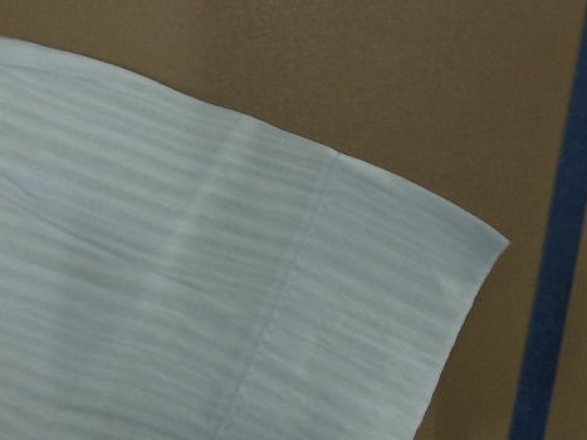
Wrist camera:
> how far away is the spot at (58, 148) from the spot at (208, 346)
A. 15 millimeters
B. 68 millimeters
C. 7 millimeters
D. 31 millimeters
B. 68 millimeters
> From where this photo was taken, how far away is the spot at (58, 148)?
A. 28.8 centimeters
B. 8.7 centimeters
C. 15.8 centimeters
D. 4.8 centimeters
C. 15.8 centimeters
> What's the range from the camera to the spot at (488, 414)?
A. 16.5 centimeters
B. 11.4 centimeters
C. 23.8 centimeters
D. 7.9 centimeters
A. 16.5 centimeters
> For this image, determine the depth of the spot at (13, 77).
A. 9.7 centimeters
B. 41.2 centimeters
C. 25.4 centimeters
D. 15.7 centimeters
D. 15.7 centimeters
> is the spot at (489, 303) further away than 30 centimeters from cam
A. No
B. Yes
A. No
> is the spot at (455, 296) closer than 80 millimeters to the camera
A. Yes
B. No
B. No
